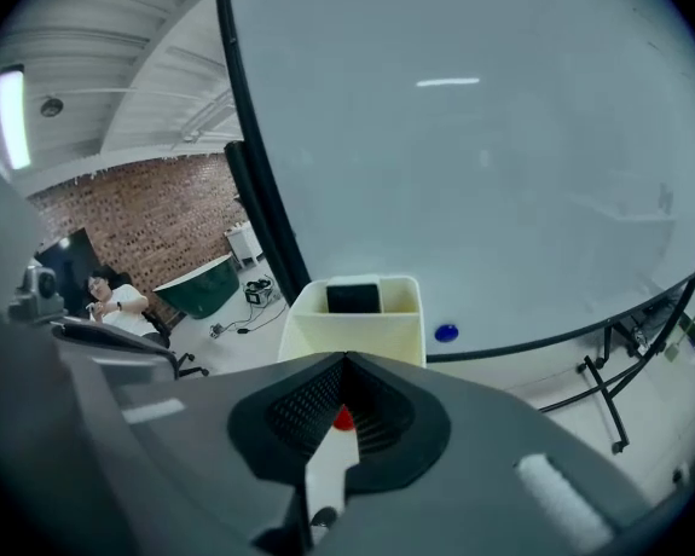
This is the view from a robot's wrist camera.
**what is distance of the point at (x=206, y=370) to the camera**
1477 millimeters

**whats closer to the camera the point at (x=216, y=279) or the point at (x=250, y=122)**
The point at (x=250, y=122)

**What's the range from the camera to the point at (x=375, y=137)?**
117 millimeters

**Can you tell if the point at (x=236, y=306) is closer to the camera than the point at (x=345, y=258)? Yes or no?**
No

**camera to the point at (x=397, y=289) distance pls**
186 millimeters

